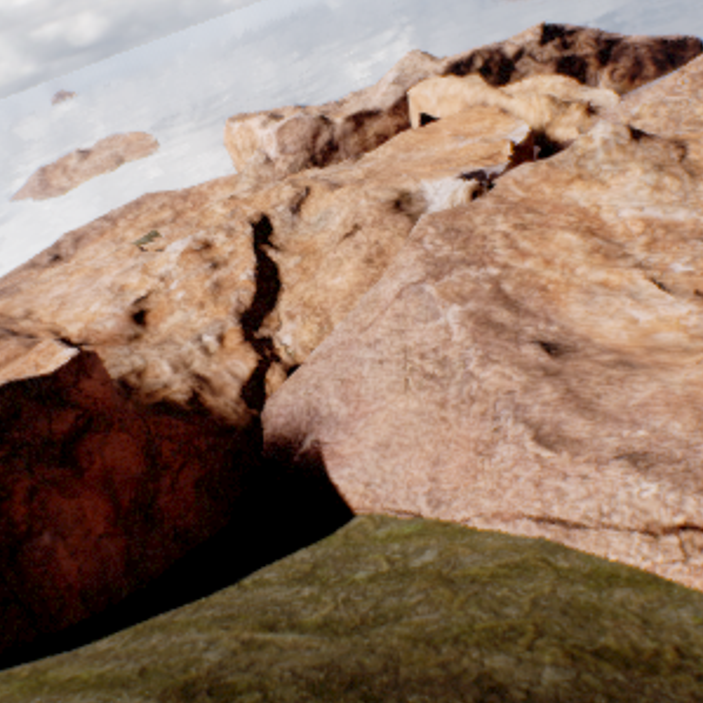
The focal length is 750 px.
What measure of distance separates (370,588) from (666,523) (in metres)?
7.15

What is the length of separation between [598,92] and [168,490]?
57.2m

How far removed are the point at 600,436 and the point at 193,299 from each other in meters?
26.5

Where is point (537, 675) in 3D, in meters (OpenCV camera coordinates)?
(3.20, 5.63, 14.44)

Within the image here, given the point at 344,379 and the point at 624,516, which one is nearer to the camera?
the point at 624,516

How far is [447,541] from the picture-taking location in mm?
21818

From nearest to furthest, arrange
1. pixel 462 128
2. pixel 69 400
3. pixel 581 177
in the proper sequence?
pixel 69 400
pixel 581 177
pixel 462 128

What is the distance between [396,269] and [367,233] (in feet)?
20.9

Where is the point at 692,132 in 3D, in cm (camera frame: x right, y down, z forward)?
(1896, -1250, 4306)

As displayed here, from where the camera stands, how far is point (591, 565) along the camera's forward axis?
63.2 ft

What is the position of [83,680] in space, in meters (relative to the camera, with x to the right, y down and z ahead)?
(-4.77, 5.71, 13.57)

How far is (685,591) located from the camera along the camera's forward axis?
59.2ft

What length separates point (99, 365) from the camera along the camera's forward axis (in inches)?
1058

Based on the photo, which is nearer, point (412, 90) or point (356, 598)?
point (356, 598)

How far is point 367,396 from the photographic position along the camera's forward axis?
30.7 m

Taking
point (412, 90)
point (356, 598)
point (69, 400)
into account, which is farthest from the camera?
point (412, 90)

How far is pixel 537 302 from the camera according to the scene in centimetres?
2973

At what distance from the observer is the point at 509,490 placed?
2237 cm

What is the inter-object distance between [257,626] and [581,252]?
74.4 ft

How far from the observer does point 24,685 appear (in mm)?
13746

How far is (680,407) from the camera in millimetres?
22002

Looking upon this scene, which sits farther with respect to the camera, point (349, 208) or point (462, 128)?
point (462, 128)

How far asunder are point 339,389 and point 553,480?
12026 mm
